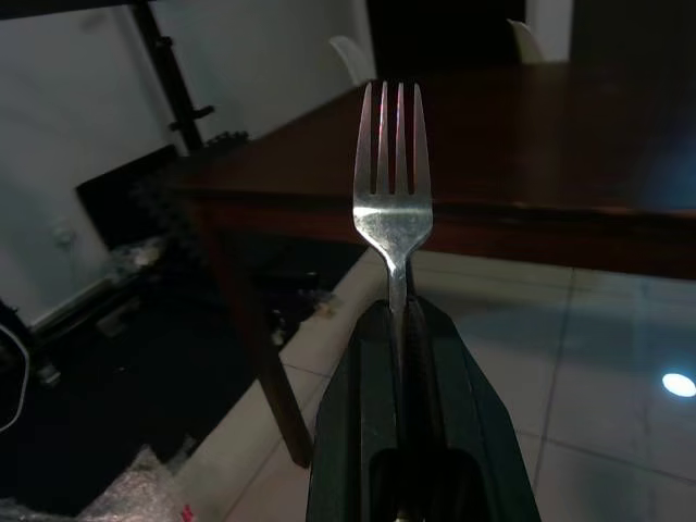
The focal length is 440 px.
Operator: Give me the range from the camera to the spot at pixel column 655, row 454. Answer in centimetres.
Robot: The depth is 83.3cm.
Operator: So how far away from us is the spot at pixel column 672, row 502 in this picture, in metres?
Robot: Approximately 0.774m.
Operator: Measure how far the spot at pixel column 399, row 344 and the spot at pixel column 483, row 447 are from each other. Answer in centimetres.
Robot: It comes to 2.5cm.
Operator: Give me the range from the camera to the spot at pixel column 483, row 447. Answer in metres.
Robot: Estimated at 0.068m.
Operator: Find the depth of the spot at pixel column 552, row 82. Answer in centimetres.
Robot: Close to 75.1cm.
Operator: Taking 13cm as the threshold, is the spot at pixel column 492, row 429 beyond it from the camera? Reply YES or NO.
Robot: NO
